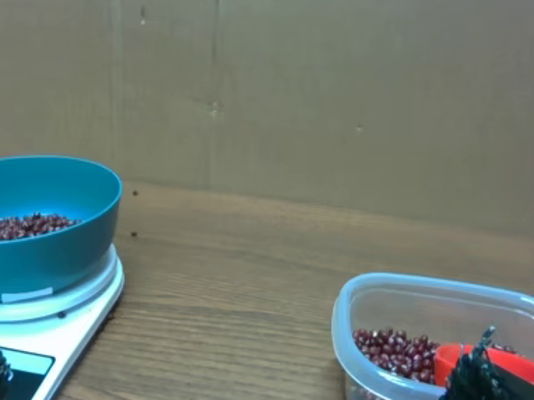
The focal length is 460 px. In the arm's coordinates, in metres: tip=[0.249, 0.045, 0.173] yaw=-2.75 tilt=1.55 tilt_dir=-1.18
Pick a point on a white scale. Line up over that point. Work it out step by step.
White scale: at (44, 329)
Where the gripper would land: below the picture
Error right in the picture ≈ -0.130 m
Error up in the picture ≈ 0.192 m
Picture right, in the arm's axes = (cos(yaw), sin(yaw)) = (cos(-2.75), sin(-2.75)) = (-0.924, -0.382)
Picture up, in the arm's axes = (-sin(yaw), cos(yaw)) = (0.382, -0.924)
Move = error right · picture right + error up · picture up = -0.130 · (-0.924, -0.382) + 0.192 · (0.382, -0.924) = (0.193, -0.128) m
Target = tip + move = (0.249, 0.045) + (0.193, -0.128) = (0.442, -0.083) m
Length of the move = √(0.193² + (-0.128)²) = 0.232 m
Lined up to begin with (within 0.02 m)? 0.232 ≥ 0.02, so no
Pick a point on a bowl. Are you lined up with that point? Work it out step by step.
Bowl: at (18, 269)
Where the gripper would land: below the picture
Error right in the picture ≈ -0.141 m
Error up in the picture ≈ 0.189 m
Picture right, in the arm's axes = (cos(yaw), sin(yaw)) = (cos(-2.75), sin(-2.75)) = (-0.924, -0.382)
Picture up, in the arm's axes = (-sin(yaw), cos(yaw)) = (0.382, -0.924)
Move = error right · picture right + error up · picture up = -0.141 · (-0.924, -0.382) + 0.189 · (0.382, -0.924) = (0.202, -0.121) m
Target = tip + move = (0.249, 0.045) + (0.202, -0.121) = (0.451, -0.076) m
Length of the move = √(0.202² + (-0.121)²) = 0.235 m
Lined up (within 0.02 m)? 0.235 ≥ 0.02, so no
